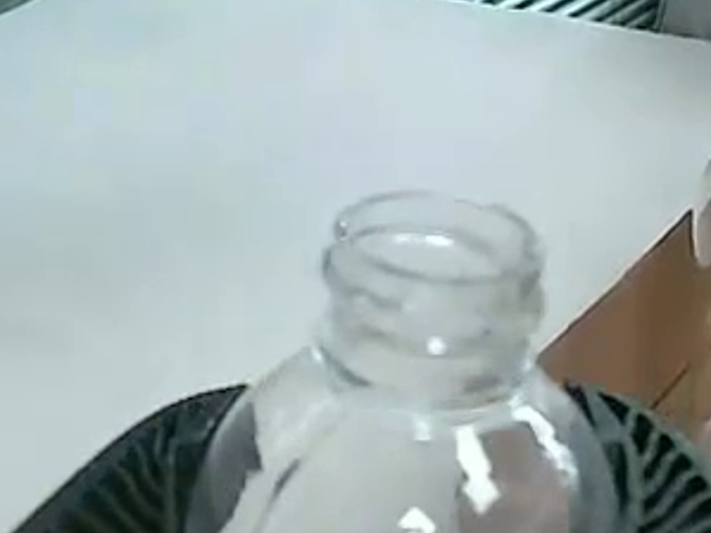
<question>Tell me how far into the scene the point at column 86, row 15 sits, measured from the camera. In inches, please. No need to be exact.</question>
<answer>Around 27 in</answer>
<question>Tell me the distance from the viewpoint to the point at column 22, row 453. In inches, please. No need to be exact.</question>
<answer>Around 14 in</answer>
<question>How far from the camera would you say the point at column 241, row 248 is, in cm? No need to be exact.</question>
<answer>Around 44 cm</answer>
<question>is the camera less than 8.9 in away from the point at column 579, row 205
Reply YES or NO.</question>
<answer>NO</answer>
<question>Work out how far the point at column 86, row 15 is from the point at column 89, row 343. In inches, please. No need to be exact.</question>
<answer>Around 14 in</answer>
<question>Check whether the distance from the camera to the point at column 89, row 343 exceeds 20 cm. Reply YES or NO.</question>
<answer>YES</answer>
